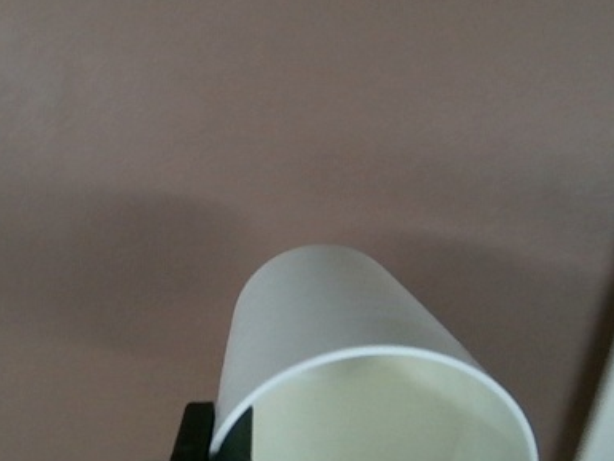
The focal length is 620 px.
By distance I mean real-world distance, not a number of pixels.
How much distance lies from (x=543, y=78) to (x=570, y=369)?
0.15m

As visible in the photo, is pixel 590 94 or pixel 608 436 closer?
pixel 590 94

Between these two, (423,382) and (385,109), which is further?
(385,109)

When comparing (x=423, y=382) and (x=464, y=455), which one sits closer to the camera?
(x=464, y=455)

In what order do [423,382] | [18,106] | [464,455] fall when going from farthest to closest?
[18,106]
[423,382]
[464,455]

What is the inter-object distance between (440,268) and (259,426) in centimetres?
15.7

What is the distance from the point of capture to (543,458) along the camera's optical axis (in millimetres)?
344

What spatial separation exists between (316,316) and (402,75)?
0.19m

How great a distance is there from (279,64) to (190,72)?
0.04 metres

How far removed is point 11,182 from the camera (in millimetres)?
311

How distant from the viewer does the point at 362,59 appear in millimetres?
307

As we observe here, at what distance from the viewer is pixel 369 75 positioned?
30.9cm

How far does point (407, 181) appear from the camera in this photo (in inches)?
12.50

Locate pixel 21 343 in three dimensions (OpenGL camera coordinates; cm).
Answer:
(-15.5, -6.2, -32.4)

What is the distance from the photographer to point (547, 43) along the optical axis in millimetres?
309

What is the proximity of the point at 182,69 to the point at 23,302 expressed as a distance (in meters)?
0.15

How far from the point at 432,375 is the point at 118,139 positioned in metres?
0.20

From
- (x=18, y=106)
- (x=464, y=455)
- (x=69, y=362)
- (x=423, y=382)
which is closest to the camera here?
(x=464, y=455)

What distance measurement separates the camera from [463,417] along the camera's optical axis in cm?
16.7

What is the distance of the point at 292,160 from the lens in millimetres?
314

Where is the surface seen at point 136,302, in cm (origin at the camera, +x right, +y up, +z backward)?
(-9.1, -3.8, -32.3)

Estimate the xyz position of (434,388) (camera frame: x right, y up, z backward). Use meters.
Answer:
(0.037, -0.046, -0.183)

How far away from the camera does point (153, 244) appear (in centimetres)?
31.8
